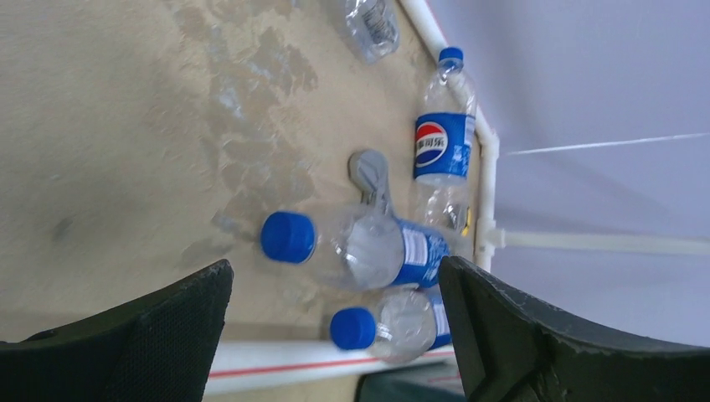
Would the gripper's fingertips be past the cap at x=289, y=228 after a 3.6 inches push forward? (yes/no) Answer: yes
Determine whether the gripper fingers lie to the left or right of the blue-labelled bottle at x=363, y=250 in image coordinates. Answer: left
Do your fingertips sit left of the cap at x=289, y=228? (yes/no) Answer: no
